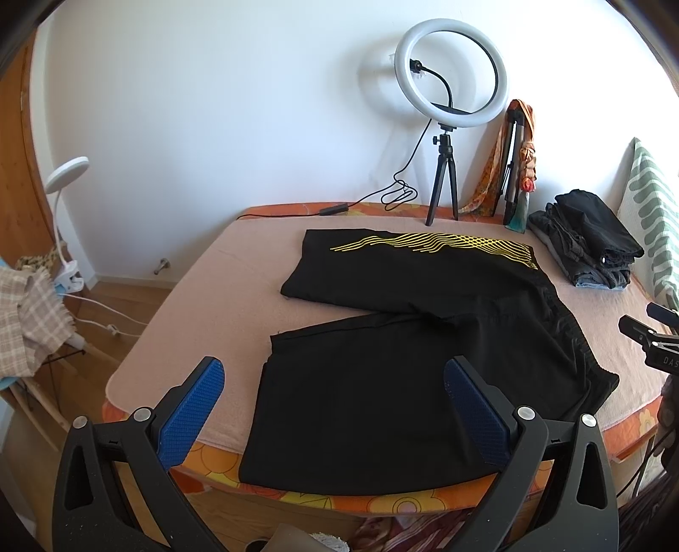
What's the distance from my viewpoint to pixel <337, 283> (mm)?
About 410 millimetres from the camera.
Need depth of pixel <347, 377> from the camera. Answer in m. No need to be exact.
It's roughly 0.28 metres from the lens.
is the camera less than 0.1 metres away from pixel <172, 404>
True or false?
true
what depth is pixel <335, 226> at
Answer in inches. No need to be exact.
Looks like 23 inches.
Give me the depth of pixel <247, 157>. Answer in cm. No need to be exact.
The depth is 65 centimetres.
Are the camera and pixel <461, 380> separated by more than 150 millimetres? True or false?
false
